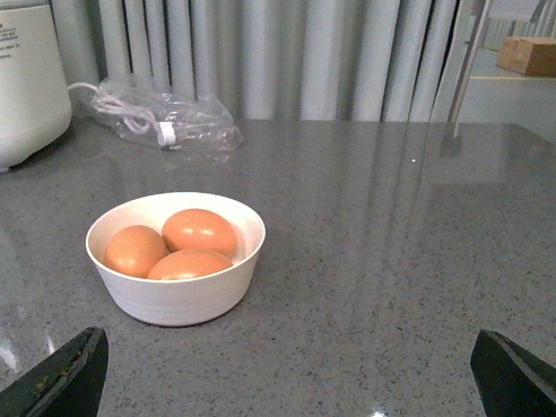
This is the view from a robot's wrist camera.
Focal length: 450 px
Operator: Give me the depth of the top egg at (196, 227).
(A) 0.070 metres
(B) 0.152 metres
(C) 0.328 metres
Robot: (C)
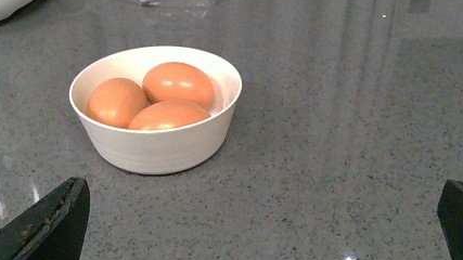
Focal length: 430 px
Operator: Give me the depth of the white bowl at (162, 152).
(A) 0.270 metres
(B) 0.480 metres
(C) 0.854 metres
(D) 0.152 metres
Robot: (A)
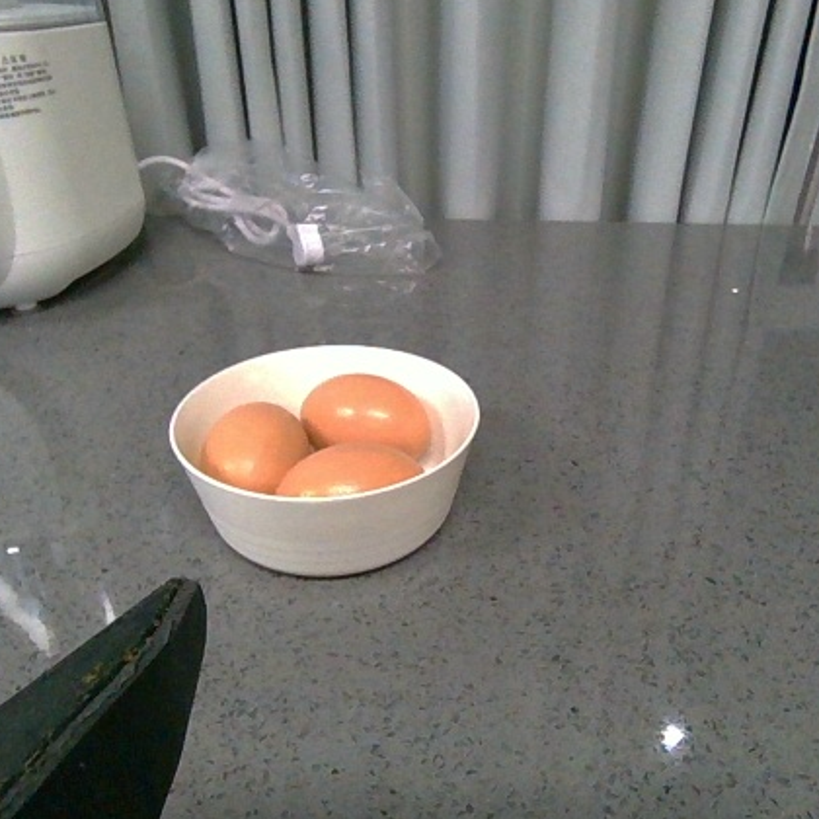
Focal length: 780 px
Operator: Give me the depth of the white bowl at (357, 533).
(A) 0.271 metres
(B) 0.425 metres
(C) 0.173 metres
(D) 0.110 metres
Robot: (A)
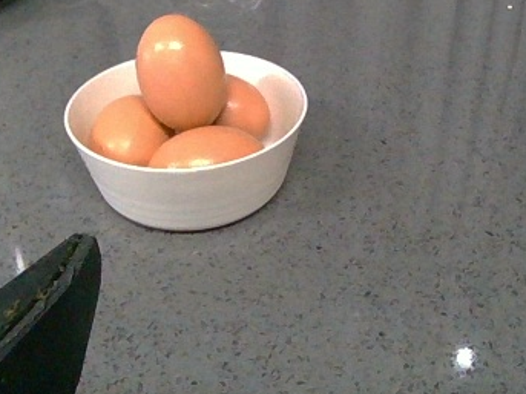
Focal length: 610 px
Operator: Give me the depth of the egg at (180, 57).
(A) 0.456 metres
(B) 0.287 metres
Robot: (B)
